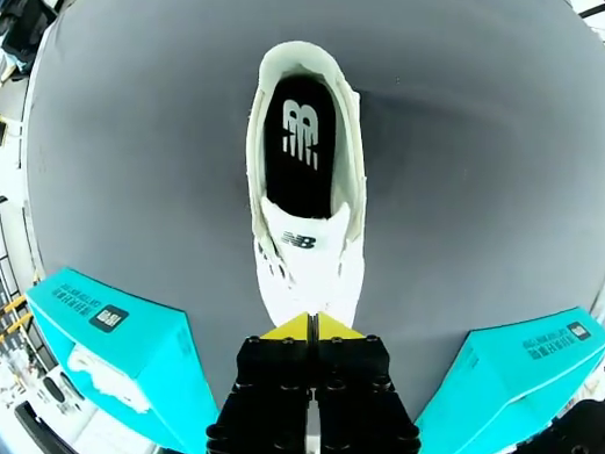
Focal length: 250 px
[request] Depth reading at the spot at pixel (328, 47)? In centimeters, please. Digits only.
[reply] 20.5
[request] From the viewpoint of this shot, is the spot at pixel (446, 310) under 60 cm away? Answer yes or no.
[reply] yes
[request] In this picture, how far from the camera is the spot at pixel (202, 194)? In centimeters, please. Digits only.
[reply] 26.4
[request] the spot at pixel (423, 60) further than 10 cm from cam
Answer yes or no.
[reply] yes
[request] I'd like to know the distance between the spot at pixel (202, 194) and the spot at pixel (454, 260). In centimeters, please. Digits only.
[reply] 30.8
